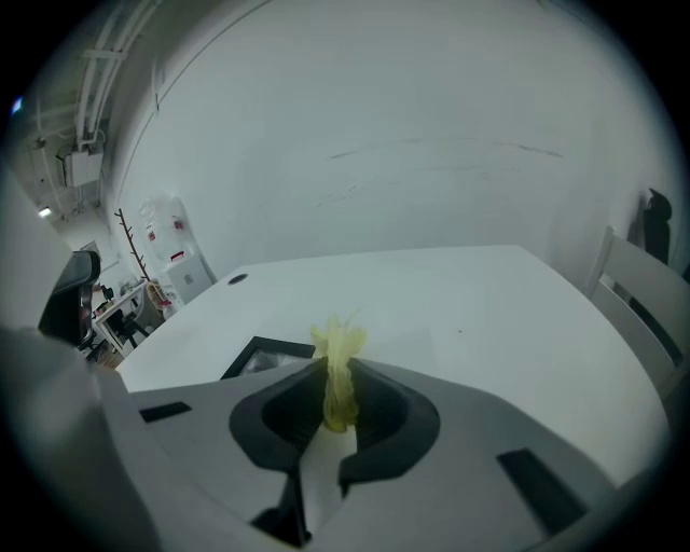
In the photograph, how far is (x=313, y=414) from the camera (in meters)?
0.078

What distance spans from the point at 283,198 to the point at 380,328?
67.9cm

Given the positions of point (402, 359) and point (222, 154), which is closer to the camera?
point (402, 359)

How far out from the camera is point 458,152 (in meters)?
0.410

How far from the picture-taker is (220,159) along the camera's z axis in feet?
1.967

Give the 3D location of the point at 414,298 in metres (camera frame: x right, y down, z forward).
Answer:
(0.106, 0.033, 0.233)

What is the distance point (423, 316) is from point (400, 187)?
50.4cm

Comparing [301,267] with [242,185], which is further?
[242,185]

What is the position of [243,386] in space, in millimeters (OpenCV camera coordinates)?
(-49, 54, 63)

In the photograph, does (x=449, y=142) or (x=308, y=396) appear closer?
(x=308, y=396)

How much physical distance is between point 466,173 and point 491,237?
0.270 meters

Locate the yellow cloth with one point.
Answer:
(336,362)

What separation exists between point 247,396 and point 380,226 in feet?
2.081

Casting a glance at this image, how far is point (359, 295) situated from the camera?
0.265 m

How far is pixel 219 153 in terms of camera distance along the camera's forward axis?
1.923 feet

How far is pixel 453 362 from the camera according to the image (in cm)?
13.4

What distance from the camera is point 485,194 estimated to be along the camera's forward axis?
1.462ft

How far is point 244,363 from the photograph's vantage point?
0.520 ft
